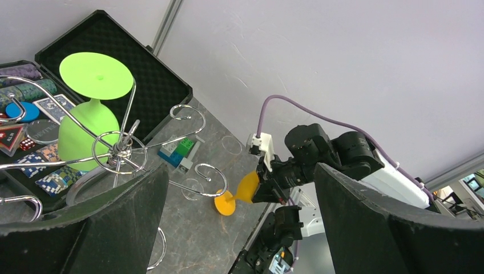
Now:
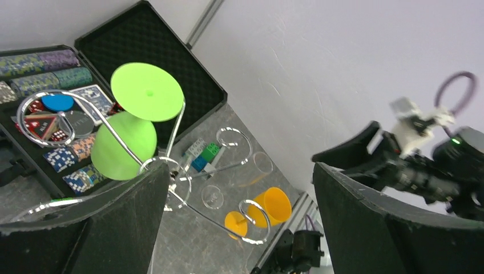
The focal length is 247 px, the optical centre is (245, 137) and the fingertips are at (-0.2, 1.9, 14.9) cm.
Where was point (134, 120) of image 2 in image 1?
[91, 107]
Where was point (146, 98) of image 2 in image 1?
[97, 82]
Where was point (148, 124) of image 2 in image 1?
[104, 110]
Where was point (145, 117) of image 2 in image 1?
[97, 97]
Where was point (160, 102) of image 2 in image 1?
[111, 84]
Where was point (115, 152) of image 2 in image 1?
[77, 138]
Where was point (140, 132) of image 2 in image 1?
[99, 119]
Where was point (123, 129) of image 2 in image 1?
[82, 118]
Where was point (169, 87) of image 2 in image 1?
[119, 71]
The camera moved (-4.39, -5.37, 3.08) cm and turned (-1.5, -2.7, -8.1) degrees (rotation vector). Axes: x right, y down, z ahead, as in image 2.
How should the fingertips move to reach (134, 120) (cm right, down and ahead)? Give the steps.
Match in image 1: (91, 107)
Lens distortion: small
Without the rotation = (91, 107) rotated by (1.5, 2.7, 8.1) degrees = (112, 81)
Disparity in y = 81 - 120 = -39 px
Pixels from centre = 81 - 137 = -56 px
Depth = (focal length * move down - pixels from centre * move ahead) / disparity = (247 * (-5.37) - (-56) * 3.08) / (-39) = (-1326.39 - (-172.48)) / (-39) = -1153.91 / (-39) = 29.6 cm
Right of the camera = (x - centre x) * depth / focal length = (134 - 245) * 29.6 / 247 = -13.3 cm
Down from the camera = (y - centre y) * depth / focal length = (120 - 137) * 29.6 / 247 = -2.0 cm
Offset = (right, down, depth) - fingertips = (-13.3, -2.0, 29.6) - (-0.2, 1.9, 14.9) = (-13.1, -3.9, 14.7) cm
Between the fingers? no
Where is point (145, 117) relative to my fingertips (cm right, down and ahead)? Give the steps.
Match in image 1: (97, 97)
Lens distortion: small
Without the rotation = (97, 97) rotated by (1.5, 2.7, 8.1) degrees = (119, 72)
Disparity in y = 72 - 117 = -45 px
Pixels from centre = 72 - 137 = -65 px
Depth = (focal length * move down - pixels from centre * move ahead) / disparity = (247 * (-5.37) - (-65) * 3.08) / (-45) = (-1326.39 - (-200.2)) / (-45) = -1126.19 / (-45) = 25.0 cm
Right of the camera = (x - centre x) * depth / focal length = (145 - 245) * 25.0 / 247 = -10.1 cm
Down from the camera = (y - centre y) * depth / focal length = (117 - 137) * 25.0 / 247 = -2.0 cm
Offset = (right, down, depth) - fingertips = (-10.1, -2.0, 25.0) - (-0.2, 1.9, 14.9) = (-9.9, -3.9, 10.1) cm
Between the fingers? no
